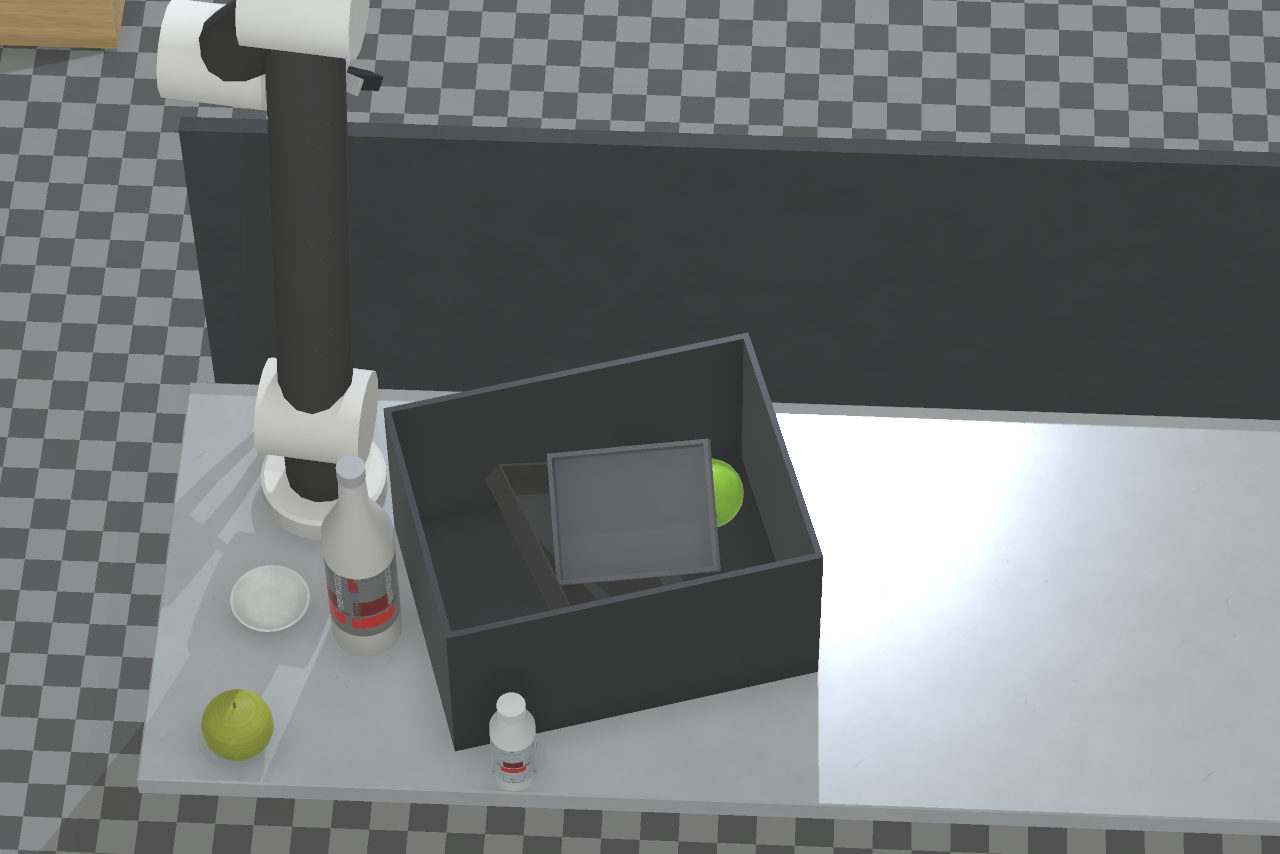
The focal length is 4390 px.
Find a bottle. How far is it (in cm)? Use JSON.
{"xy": [360, 566], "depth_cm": 458.7}
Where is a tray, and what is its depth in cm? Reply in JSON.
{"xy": [633, 512], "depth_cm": 459.3}
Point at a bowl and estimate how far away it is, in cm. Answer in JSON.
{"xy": [270, 598], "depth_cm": 476.8}
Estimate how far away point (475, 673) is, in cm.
454.5
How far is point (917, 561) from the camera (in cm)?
479.5
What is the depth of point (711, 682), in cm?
467.5
